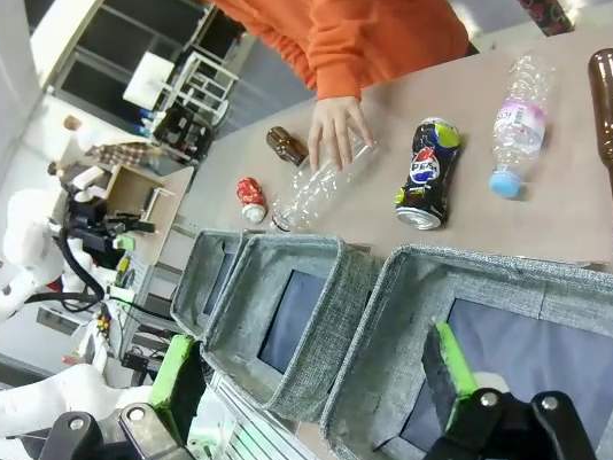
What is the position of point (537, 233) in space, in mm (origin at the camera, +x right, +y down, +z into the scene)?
(228, 4, 368)

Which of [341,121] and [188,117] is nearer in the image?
[341,121]

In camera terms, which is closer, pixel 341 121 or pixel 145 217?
pixel 341 121

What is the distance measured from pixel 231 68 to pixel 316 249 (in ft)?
18.348

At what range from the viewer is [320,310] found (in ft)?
1.453

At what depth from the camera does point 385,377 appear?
0.425 meters

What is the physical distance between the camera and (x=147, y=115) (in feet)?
17.080

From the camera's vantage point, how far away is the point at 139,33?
17.364 ft

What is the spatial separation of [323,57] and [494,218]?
35.2 cm

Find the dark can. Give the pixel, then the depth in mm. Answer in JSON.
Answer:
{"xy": [428, 173], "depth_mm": 468}

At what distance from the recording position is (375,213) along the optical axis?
1.938ft

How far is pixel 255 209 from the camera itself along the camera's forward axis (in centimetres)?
88.4

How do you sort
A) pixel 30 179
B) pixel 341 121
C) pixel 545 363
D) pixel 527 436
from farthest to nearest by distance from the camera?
pixel 30 179, pixel 341 121, pixel 545 363, pixel 527 436

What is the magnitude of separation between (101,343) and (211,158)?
308.9 centimetres

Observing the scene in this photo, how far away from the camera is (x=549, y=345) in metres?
0.309

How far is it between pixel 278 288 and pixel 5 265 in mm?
5516

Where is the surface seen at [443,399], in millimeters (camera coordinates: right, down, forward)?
(41, 51, 114)

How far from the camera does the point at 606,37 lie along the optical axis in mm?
348
